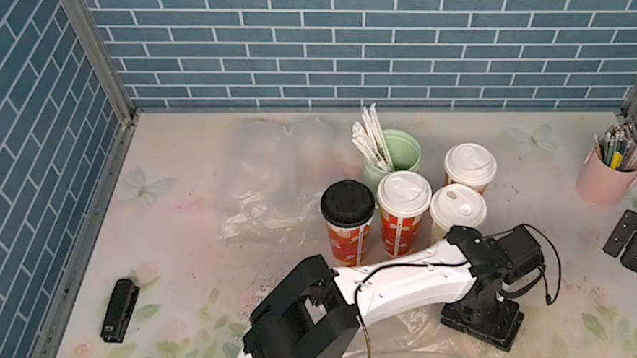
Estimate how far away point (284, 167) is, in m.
1.099
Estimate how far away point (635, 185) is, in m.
1.011
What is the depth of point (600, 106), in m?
1.277
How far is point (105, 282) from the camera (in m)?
0.963
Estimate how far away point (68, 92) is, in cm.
104.5
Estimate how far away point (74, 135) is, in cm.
105.8
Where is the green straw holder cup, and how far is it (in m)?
(404, 147), 1.005 m
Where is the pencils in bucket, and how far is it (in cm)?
(622, 148), 96.5 cm
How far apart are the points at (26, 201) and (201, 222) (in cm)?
29.3
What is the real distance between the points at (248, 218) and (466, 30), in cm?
58.3
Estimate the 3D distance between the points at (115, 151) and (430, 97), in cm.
73.8
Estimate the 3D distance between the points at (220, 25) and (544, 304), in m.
0.826
